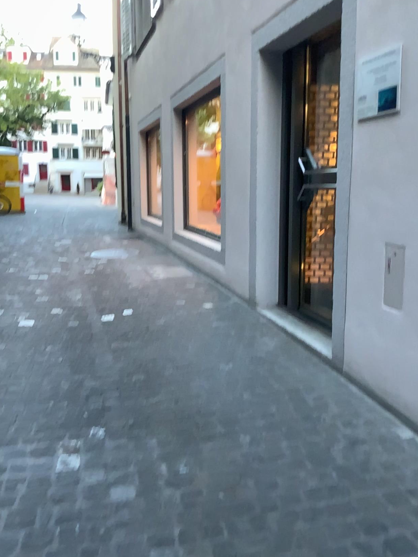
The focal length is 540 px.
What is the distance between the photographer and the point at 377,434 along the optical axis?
2530 mm

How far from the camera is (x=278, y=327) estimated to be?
4.12 meters

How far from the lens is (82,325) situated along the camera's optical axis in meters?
4.32

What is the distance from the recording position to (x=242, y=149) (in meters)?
4.44

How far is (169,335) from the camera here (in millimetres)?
4047

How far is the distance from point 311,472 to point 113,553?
0.85 meters

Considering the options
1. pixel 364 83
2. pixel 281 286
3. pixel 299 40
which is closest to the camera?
pixel 364 83

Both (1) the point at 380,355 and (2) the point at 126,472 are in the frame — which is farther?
(1) the point at 380,355

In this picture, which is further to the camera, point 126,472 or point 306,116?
point 306,116

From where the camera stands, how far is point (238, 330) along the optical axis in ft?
13.5

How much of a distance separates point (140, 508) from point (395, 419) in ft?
4.28

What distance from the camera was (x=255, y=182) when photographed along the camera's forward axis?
4376 mm

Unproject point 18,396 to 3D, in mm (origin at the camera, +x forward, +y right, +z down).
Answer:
(2987, -1040, 644)

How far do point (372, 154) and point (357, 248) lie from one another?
1.63ft

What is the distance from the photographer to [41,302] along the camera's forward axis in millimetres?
4969

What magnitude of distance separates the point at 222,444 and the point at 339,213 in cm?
134

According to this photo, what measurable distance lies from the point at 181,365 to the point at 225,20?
10.0 ft

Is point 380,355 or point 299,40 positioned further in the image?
point 299,40

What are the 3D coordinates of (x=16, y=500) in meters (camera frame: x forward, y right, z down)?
(2.09, -0.73, 0.84)

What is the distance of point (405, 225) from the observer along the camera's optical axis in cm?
247

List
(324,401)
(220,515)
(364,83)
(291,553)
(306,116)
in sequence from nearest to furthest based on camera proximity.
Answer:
(291,553)
(220,515)
(364,83)
(324,401)
(306,116)

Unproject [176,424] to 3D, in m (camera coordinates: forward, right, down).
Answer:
(2.67, -0.16, 0.71)

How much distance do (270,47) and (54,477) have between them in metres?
3.30
